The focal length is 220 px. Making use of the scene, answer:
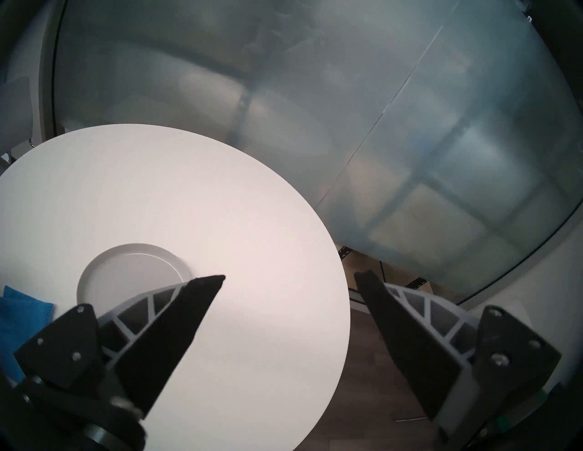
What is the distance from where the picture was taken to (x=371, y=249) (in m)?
1.19

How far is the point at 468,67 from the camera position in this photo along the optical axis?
0.58 m

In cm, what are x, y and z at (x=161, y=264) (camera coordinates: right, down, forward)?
(-23.6, 8.4, 39.2)

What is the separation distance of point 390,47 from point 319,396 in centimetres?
91.3

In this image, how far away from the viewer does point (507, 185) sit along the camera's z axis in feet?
2.70

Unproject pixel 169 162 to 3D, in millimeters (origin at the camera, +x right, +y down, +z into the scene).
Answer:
(-325, -157, 582)

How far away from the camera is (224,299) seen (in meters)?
0.41

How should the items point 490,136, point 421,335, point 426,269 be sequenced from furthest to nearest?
point 426,269 → point 490,136 → point 421,335

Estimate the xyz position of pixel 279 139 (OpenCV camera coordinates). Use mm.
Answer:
(-33, -312, 849)

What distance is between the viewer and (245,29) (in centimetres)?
61.5

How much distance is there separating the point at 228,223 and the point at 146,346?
0.48 meters

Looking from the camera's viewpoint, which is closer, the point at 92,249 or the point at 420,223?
the point at 92,249

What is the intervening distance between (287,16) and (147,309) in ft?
2.70

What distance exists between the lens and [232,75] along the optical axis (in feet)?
2.35

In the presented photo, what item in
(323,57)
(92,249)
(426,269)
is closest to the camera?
(92,249)

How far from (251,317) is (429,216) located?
962mm

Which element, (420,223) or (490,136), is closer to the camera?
(490,136)

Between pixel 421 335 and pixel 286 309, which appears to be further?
pixel 286 309

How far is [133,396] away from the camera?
0.05 metres

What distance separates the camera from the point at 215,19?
598 mm

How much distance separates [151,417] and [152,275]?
0.23m

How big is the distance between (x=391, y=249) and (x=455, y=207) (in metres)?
0.38

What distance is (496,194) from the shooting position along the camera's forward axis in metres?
0.86
